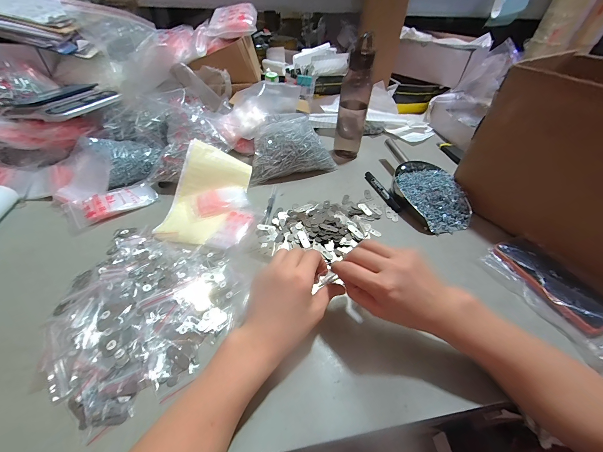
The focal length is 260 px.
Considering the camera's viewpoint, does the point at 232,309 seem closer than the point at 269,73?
Yes

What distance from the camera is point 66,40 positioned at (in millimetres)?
553

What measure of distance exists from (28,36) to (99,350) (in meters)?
0.670

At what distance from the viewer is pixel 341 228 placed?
1.483ft

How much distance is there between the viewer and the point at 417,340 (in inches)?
12.79

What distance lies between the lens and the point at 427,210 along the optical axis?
49.0cm

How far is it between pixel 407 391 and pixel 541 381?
0.126 m

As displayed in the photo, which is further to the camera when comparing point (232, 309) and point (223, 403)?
point (232, 309)

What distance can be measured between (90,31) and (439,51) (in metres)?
0.932

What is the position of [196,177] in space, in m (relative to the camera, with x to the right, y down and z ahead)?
(-0.203, -0.093, 0.493)

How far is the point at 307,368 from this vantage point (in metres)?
0.300

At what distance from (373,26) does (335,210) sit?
646 mm

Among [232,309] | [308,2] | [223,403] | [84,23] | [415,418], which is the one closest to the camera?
[223,403]

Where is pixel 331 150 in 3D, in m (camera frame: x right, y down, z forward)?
(0.076, -0.198, 0.663)

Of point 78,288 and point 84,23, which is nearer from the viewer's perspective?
point 78,288

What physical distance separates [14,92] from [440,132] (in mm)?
1037

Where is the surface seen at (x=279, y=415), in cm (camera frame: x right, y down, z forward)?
(-2.3, 19.7, 26.8)

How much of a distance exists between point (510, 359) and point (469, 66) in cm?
85.2

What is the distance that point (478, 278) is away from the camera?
1.321 feet

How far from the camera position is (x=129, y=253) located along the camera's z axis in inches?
15.39

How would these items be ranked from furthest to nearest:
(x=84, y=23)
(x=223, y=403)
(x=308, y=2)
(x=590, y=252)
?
1. (x=308, y=2)
2. (x=84, y=23)
3. (x=590, y=252)
4. (x=223, y=403)

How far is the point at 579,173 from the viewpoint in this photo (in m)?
0.395

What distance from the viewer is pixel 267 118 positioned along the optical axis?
599 millimetres
